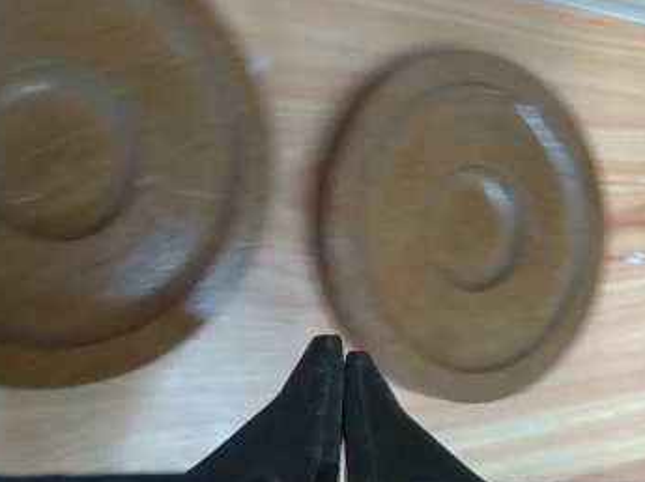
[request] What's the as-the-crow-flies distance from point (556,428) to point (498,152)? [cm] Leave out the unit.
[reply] 10.2
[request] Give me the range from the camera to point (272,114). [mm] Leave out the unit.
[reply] 207
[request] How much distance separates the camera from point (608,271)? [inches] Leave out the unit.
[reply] 10.6
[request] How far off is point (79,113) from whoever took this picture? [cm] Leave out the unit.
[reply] 17.4
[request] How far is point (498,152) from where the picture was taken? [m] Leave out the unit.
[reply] 0.232
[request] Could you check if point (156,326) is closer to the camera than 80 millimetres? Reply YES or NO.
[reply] NO
